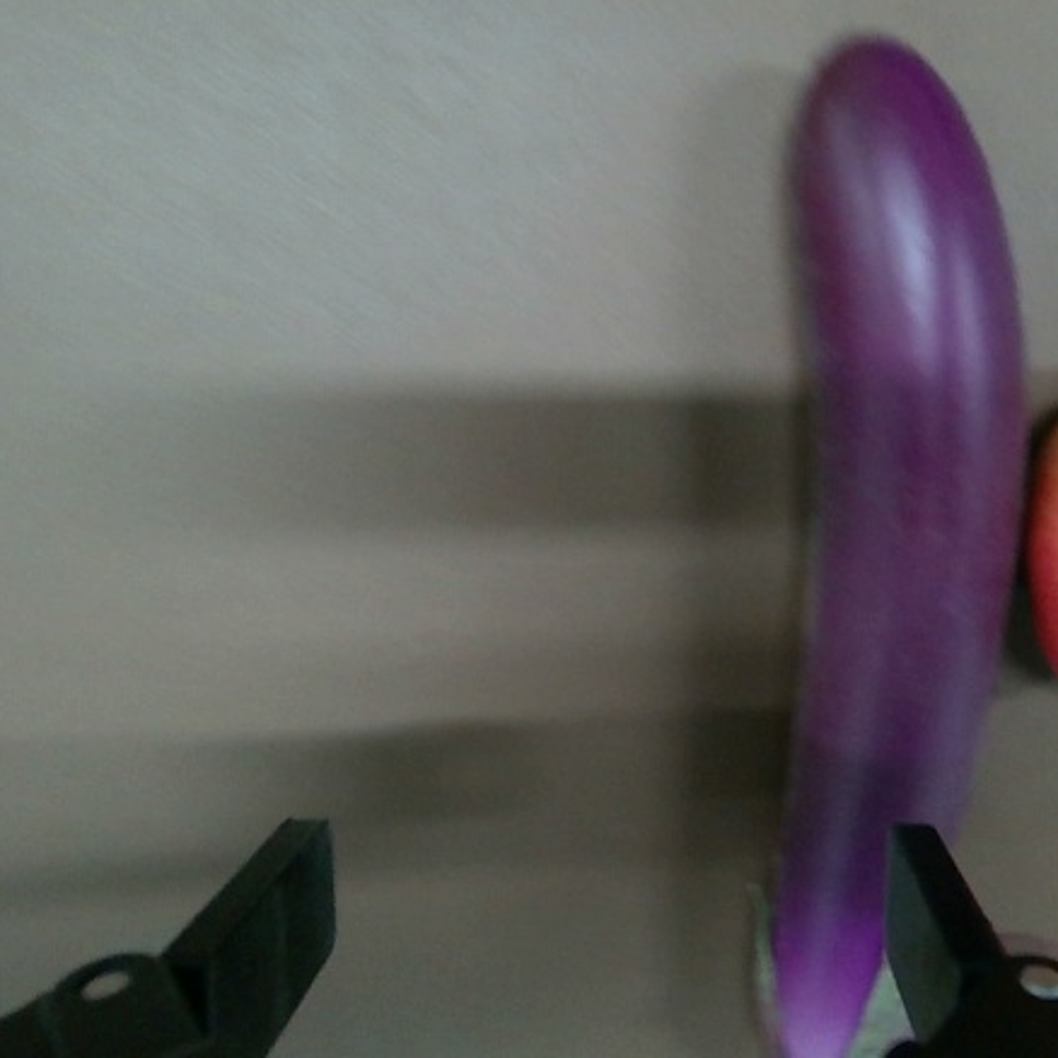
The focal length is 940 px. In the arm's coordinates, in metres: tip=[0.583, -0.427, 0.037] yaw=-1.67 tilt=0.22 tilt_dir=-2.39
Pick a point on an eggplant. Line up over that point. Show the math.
Eggplant: at (907, 578)
Going straight down, the gripper lands at: (591, 725)
Offset right in the picture ~ 0.054 m
Offset up in the picture ~ 0.044 m
Picture right, in the arm's axes = (cos(yaw), sin(yaw)) = (cos(-1.67), sin(-1.67)) = (-0.099, -0.995)
Picture up, in the arm's axes = (-sin(yaw), cos(yaw)) = (0.995, -0.099)
Move = offset right * picture right + offset up * picture up = 0.054 * (-0.099, -0.995) + 0.044 * (0.995, -0.099) = (0.038, -0.058) m
Goal = tip + move = (0.583, -0.427) + (0.038, -0.058) = (0.621, -0.485) m
Length of the move = sqrt(0.038**2 + (-0.058)**2) = 0.069 m
Lined up before moving (within 0.02 m)? 0.069 >= 0.02, so no
